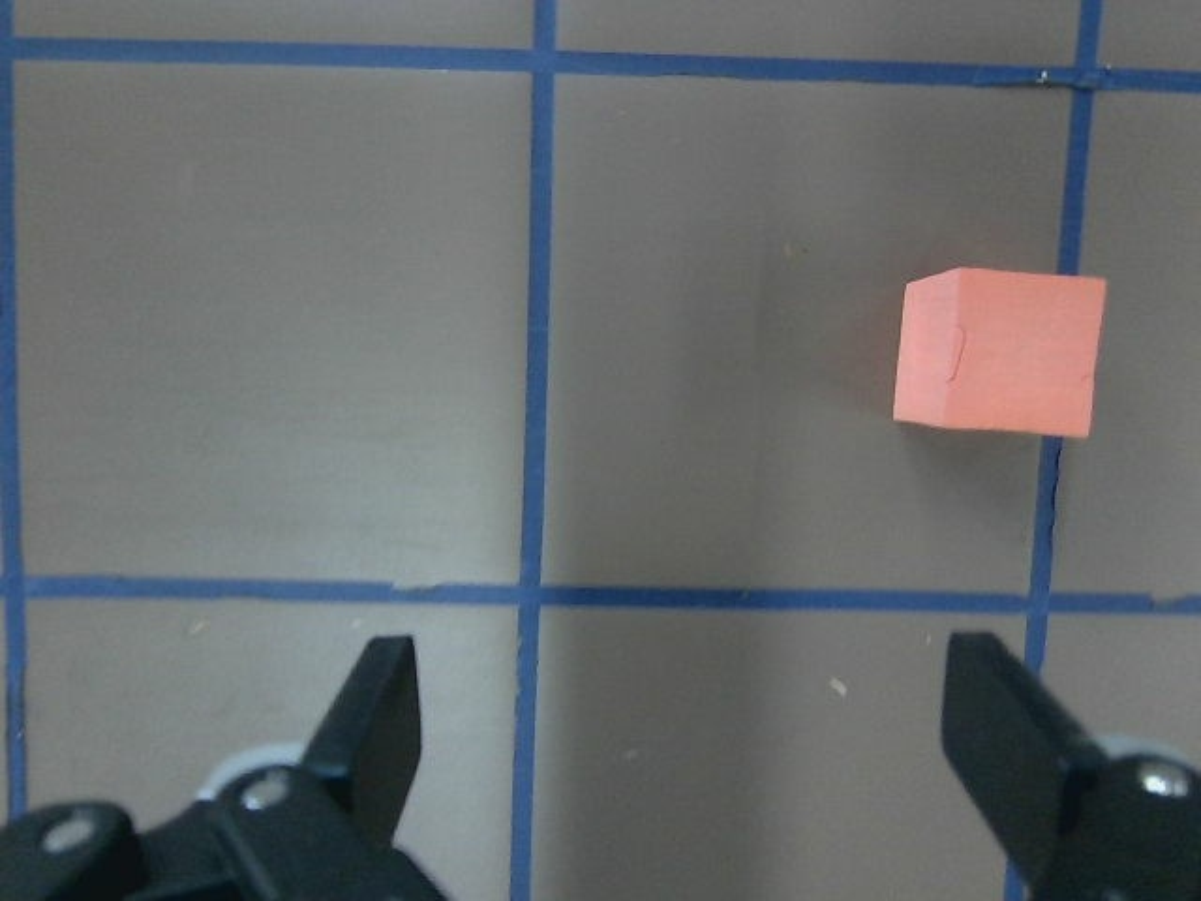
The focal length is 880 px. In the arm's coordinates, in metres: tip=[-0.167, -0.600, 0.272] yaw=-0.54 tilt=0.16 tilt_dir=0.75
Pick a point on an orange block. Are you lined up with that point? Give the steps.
Orange block: at (999, 346)
Where the gripper would land: (630, 501)
Offset right in the picture ≈ 0.143 m
Offset up in the picture ≈ 0.067 m
Picture right, in the arm's axes = (cos(yaw), sin(yaw)) = (cos(-0.54), sin(-0.54)) = (0.858, -0.514)
Picture up, in the arm's axes = (-sin(yaw), cos(yaw)) = (0.514, 0.858)
Move = offset right × picture right + offset up × picture up = 0.143 × (0.858, -0.514) + 0.067 × (0.514, 0.858) = (0.157, -0.016) m
Goal = tip + move = (-0.167, -0.600) + (0.157, -0.016) = (-0.010, -0.616) m
Distance to move = √(0.157² + (-0.016)²) = 0.158 m
Lined up (within 0.02 m)? 0.158 ≥ 0.02, so no
